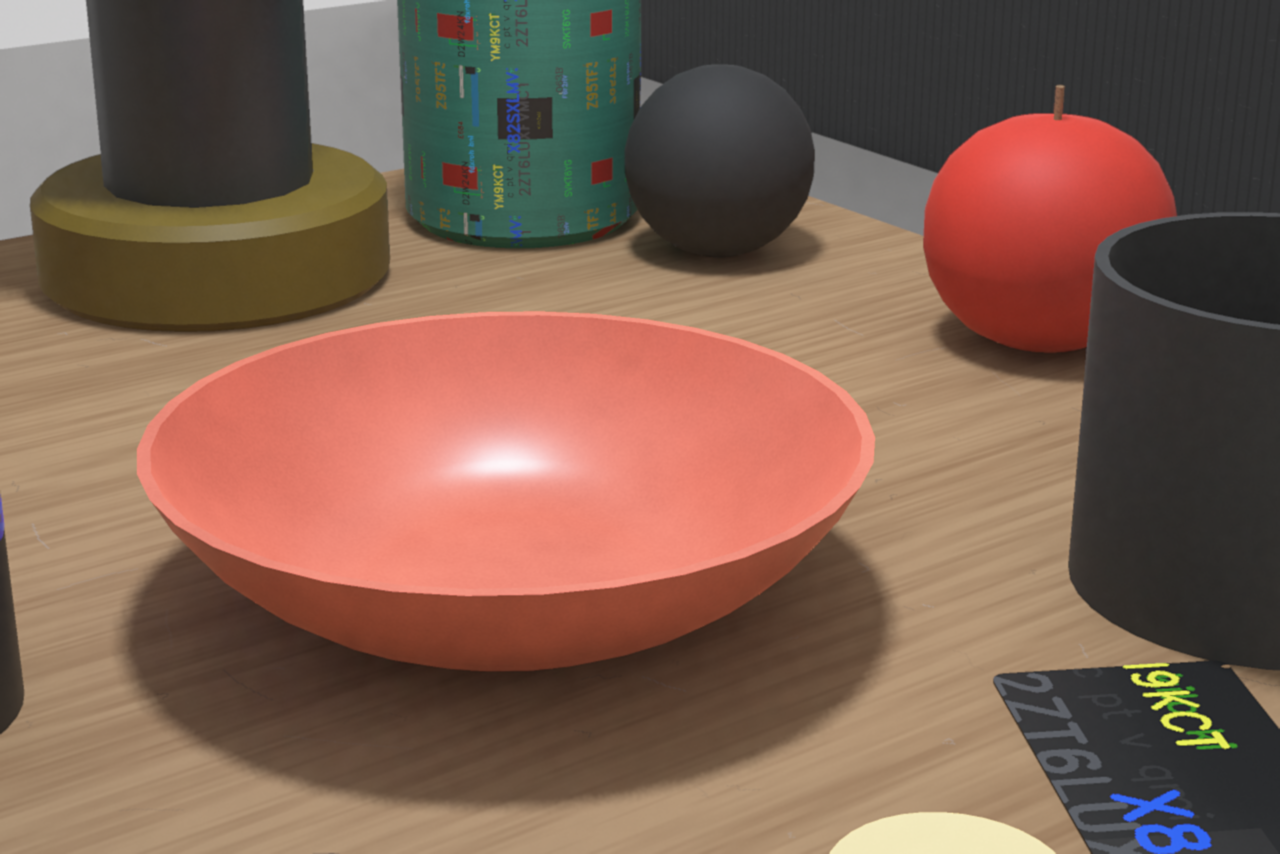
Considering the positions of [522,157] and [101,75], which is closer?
[101,75]

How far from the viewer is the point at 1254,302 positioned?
52.7 cm

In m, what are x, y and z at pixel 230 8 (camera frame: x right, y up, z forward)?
(-0.128, 0.131, 0.661)

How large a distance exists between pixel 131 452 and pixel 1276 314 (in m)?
0.31

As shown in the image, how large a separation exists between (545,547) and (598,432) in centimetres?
4.8

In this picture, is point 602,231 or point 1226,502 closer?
point 1226,502

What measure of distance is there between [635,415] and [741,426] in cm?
3.2

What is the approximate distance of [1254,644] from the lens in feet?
1.54

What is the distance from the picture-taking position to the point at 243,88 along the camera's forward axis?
67.2cm

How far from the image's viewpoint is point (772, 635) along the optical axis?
1.591 ft

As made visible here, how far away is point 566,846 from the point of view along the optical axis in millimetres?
405

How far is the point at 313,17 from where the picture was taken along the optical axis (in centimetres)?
551.0

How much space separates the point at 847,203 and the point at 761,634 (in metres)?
3.49

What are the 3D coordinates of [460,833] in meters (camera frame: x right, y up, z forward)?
(-0.035, -0.079, 0.409)

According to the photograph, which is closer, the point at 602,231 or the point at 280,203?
the point at 280,203

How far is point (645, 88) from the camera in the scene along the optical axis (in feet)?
15.67

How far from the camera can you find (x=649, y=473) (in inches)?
21.44
